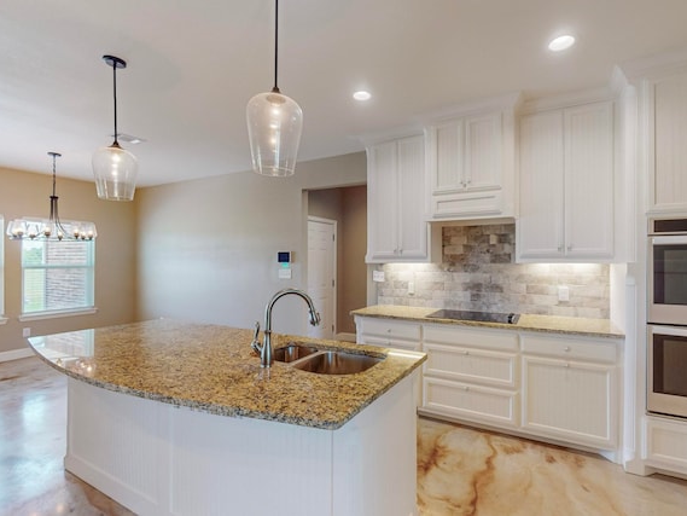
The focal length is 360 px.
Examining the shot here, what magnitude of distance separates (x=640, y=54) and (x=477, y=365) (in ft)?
7.67

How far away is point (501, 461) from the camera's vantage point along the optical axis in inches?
98.1

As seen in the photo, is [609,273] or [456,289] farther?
[456,289]

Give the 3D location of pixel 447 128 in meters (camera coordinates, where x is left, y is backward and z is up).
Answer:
(-0.89, -3.06, 1.11)

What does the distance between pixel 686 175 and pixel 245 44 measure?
109 inches

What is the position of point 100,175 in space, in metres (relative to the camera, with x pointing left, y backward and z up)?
(1.53, -2.26, 0.52)

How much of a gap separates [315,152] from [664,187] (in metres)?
3.20

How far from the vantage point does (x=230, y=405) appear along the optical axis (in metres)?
1.27

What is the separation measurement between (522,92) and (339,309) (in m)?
4.38

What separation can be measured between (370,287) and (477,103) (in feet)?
6.84

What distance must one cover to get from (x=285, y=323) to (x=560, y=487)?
3353mm

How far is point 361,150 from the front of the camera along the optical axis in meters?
4.12

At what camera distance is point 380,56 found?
2200mm

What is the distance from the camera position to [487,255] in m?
3.37

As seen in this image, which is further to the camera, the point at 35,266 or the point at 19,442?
the point at 35,266

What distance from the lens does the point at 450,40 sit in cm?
204

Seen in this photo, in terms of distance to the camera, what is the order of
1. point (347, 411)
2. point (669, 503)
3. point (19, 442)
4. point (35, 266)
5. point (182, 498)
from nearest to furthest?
point (347, 411) < point (182, 498) < point (669, 503) < point (19, 442) < point (35, 266)

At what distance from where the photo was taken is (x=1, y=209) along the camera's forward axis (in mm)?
4891

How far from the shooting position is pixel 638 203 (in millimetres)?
2309

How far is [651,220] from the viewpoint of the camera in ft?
7.43

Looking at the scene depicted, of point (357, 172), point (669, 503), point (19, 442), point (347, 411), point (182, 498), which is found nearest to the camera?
point (347, 411)

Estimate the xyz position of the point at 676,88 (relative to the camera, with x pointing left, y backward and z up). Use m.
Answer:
(-2.07, -2.20, 1.05)

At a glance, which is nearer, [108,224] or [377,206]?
[377,206]
